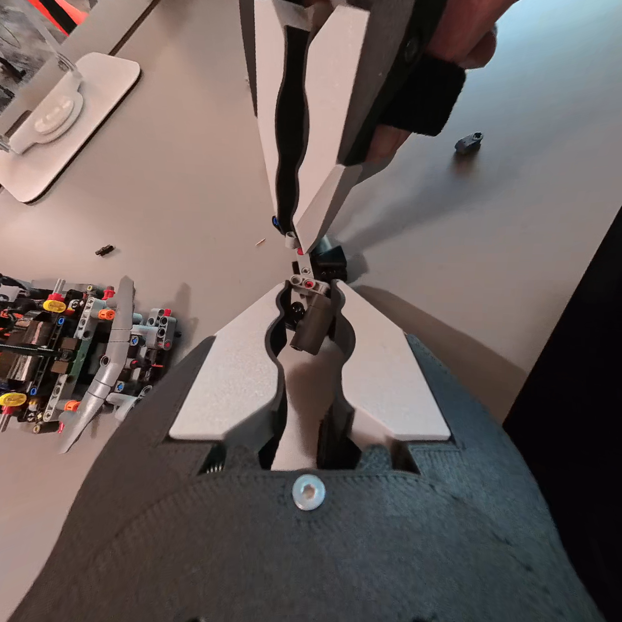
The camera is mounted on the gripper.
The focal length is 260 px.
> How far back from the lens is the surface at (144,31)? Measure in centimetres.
approx. 36.0 centimetres
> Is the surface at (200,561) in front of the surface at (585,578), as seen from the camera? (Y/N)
Y
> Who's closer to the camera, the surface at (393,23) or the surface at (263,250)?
the surface at (393,23)
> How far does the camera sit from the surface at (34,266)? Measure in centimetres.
approx. 27.5 centimetres
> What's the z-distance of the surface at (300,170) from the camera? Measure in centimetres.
approx. 12.0 centimetres
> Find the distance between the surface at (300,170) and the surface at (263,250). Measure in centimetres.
approx. 8.7 centimetres
